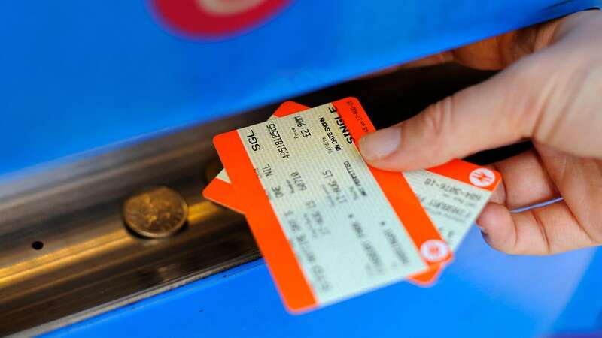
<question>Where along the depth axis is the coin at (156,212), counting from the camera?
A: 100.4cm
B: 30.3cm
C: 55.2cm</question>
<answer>B: 30.3cm</answer>
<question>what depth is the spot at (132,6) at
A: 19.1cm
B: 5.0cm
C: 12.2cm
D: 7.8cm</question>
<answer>A: 19.1cm</answer>
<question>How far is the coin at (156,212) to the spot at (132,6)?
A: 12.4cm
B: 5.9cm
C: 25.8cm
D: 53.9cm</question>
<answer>A: 12.4cm</answer>
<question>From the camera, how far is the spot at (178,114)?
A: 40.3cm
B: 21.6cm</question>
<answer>B: 21.6cm</answer>
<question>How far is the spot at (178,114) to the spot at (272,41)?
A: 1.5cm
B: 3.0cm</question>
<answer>B: 3.0cm</answer>
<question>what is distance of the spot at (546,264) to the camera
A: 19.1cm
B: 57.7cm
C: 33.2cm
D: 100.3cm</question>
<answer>C: 33.2cm</answer>
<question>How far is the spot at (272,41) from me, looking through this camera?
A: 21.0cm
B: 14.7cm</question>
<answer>A: 21.0cm</answer>
